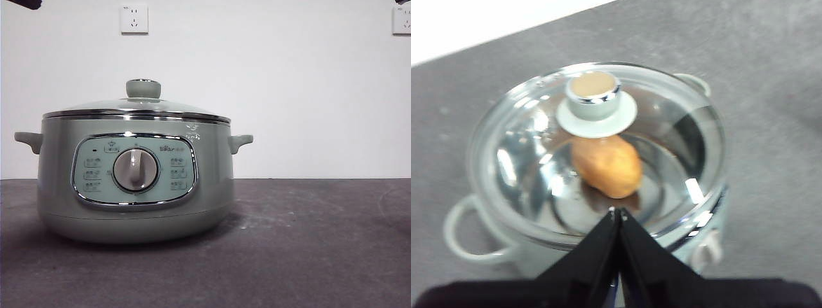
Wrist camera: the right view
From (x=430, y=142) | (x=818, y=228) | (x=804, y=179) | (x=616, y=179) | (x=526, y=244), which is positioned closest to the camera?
(x=526, y=244)

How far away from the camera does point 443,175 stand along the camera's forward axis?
0.468m

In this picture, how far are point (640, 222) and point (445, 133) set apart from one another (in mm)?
373

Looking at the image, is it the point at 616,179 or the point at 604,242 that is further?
the point at 616,179

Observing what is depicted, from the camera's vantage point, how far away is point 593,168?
335mm

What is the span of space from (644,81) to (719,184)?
15.9 centimetres

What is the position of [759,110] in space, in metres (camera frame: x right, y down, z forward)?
(0.228, -0.070, 0.511)

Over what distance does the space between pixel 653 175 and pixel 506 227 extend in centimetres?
20.4

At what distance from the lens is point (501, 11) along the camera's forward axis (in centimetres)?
71.6

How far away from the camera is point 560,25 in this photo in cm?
75.6

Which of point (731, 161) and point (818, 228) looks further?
point (731, 161)

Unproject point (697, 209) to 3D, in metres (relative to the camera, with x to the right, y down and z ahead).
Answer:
(0.064, 0.044, 0.252)

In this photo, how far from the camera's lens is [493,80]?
2.064ft

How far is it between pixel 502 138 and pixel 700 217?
21.1 cm

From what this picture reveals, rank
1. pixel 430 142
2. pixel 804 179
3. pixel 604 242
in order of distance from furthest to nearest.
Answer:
pixel 430 142 > pixel 804 179 > pixel 604 242

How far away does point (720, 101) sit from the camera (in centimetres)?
53.2

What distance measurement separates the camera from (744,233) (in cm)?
37.1

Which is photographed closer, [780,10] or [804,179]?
[804,179]

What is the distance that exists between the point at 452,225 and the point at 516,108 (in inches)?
5.49

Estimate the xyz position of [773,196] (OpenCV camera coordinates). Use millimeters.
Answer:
(197, 53, 402)

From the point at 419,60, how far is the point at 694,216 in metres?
0.703

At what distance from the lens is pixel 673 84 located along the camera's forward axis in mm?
358

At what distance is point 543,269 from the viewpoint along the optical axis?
261 mm
